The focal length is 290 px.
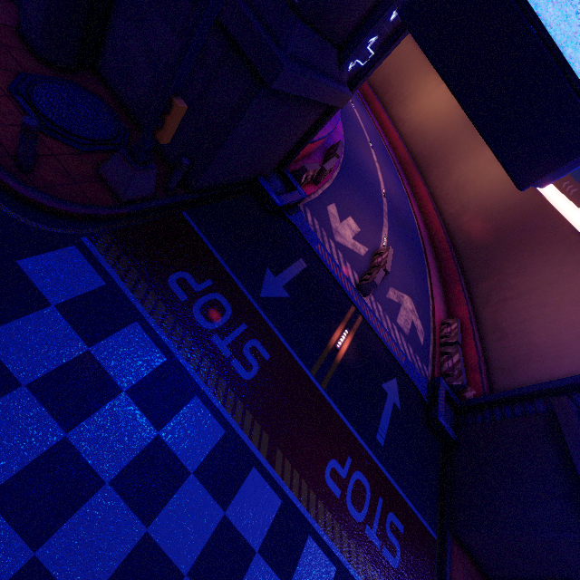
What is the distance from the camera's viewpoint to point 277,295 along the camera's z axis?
8.62 meters

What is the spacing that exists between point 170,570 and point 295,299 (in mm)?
6484

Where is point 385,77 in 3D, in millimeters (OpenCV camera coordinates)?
(12168, -27045, 36906)

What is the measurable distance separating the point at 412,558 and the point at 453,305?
15.0 m

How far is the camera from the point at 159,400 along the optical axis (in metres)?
5.18

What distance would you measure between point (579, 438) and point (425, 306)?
929 centimetres

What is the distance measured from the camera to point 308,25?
19.4ft

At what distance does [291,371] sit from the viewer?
760 centimetres

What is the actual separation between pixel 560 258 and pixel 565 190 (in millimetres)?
5783

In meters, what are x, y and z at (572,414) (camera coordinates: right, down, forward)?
(8.62, 3.80, 8.85)

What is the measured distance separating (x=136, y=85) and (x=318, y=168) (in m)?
7.61

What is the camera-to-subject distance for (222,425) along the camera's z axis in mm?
5719

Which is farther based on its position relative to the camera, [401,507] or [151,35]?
[401,507]

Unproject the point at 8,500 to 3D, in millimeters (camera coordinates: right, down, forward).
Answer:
(-3434, 2571, 3539)

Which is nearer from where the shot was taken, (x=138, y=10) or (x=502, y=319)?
(x=138, y=10)

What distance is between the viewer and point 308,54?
6195 millimetres

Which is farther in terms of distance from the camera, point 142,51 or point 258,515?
point 142,51

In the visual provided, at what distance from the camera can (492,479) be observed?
356 inches

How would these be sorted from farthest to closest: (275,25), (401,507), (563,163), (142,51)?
(401,507) → (142,51) → (275,25) → (563,163)

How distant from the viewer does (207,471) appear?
515 centimetres

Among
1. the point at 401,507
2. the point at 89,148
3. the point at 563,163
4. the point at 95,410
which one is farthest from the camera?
the point at 401,507

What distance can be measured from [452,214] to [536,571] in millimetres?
24447

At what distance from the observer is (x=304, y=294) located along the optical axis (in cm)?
958
